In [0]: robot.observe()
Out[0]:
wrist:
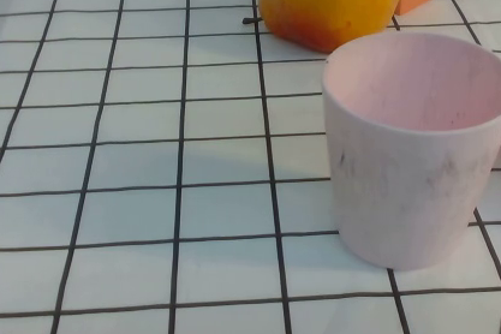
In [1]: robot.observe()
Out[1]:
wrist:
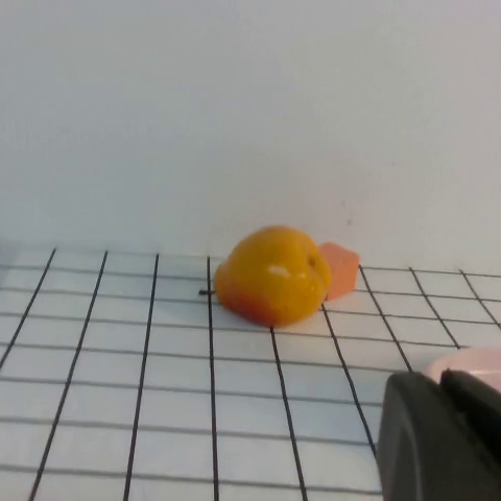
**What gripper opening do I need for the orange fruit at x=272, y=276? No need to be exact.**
The span of the orange fruit at x=272, y=276 from edge to edge is 78 mm.

